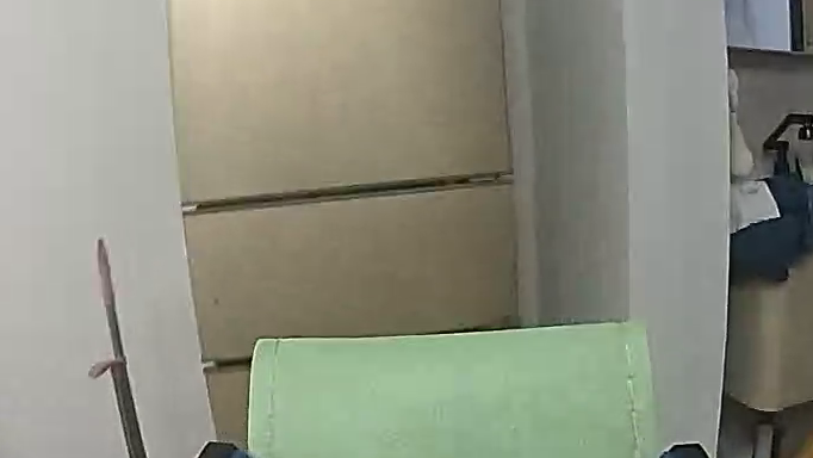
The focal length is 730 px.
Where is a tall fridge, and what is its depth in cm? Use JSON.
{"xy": [345, 165], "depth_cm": 110.1}
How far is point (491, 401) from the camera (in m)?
0.115
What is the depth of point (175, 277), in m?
1.537
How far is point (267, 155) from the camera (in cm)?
106.6
